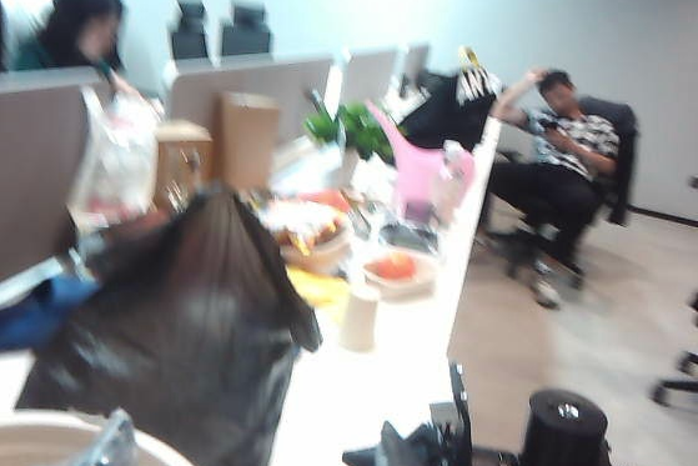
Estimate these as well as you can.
Input: How far away along the pointing direction is the bag at pixel (186, 325) from the gripper fingertips? Reply in plain English.
Output: The remaining forward travel before the fingers are even with the bag at pixel (186, 325) is 12.2 inches.
Input: Sideways distance, fingertips to the bag at pixel (186, 325)? Reply in plain English.
Output: The lateral shift required before the jaws line up with the bag at pixel (186, 325) is 3.8 inches to the left.
